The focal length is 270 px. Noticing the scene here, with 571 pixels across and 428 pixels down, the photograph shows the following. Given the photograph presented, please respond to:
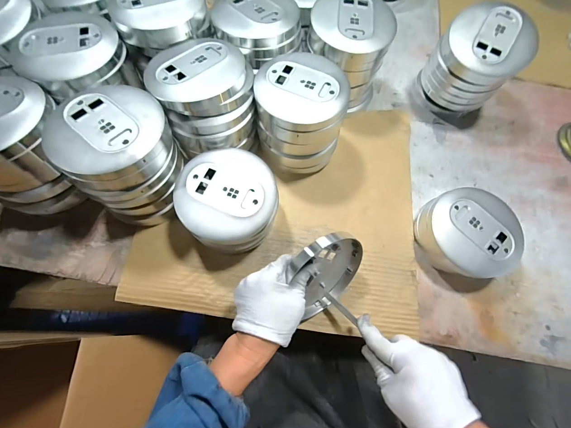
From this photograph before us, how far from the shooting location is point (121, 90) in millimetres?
344

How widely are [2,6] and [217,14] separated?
0.31m

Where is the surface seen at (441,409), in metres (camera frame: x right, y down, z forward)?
(0.146, 0.183, 0.255)

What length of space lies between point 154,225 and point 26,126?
7.61 inches

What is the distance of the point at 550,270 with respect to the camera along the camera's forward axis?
44.8 centimetres

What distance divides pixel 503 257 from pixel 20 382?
1252 mm

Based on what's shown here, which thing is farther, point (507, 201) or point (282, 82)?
point (507, 201)

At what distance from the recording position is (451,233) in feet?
1.30

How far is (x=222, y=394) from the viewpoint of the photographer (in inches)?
10.15

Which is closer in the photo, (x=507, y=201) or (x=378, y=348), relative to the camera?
(x=378, y=348)

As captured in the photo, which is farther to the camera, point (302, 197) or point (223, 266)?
point (302, 197)

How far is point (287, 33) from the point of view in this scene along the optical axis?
0.42 metres

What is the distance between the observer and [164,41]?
15.95 inches

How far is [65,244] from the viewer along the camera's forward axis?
42.2 cm

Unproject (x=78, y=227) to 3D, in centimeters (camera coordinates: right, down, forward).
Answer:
(-32.5, 2.1, 43.0)

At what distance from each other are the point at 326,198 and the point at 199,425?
34.7 cm

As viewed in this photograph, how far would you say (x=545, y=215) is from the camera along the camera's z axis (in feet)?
1.58

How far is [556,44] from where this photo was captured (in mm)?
773

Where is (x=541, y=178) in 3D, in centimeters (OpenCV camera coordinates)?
(47.9, -6.7, 51.0)

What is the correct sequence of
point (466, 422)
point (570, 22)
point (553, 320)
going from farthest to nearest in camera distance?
point (570, 22), point (553, 320), point (466, 422)

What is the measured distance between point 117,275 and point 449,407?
0.45m

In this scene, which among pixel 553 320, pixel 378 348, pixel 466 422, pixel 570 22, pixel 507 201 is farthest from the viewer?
pixel 570 22

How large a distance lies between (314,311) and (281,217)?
0.15 meters
